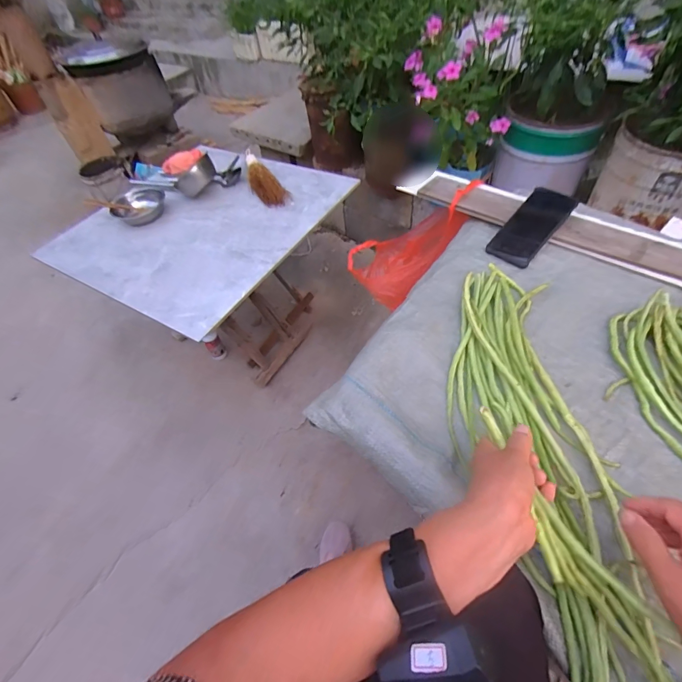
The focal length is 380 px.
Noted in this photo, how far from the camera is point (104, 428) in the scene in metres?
1.396

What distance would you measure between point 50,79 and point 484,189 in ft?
7.898

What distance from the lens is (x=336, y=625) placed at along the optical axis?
0.843 feet

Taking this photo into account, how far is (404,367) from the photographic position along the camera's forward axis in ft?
1.836

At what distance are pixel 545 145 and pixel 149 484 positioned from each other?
62.09 inches

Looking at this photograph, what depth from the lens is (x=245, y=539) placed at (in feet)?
3.719

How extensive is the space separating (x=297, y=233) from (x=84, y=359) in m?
1.028

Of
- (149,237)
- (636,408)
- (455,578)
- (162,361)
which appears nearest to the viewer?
(455,578)

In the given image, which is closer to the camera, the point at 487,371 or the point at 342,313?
the point at 487,371

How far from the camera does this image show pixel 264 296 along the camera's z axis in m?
1.475

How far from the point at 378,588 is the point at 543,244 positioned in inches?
24.44

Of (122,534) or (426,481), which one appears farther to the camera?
(122,534)

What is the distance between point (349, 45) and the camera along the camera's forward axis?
115.1 cm

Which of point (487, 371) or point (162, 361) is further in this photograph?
point (162, 361)

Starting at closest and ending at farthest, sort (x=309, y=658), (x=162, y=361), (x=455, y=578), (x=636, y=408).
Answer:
(x=309, y=658) → (x=455, y=578) → (x=636, y=408) → (x=162, y=361)

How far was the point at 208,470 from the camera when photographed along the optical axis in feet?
4.059

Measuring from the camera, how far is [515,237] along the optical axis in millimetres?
678

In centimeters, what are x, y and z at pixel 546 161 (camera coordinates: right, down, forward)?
(60.0, -52.2, 109.9)

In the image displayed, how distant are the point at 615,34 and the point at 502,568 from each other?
4.074ft

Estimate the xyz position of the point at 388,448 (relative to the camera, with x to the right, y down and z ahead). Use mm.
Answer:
(59, 134, 471)

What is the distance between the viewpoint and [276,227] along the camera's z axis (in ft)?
3.850

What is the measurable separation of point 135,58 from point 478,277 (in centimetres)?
261.4

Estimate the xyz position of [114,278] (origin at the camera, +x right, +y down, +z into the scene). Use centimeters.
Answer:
(-62.7, -17.3, 104.4)
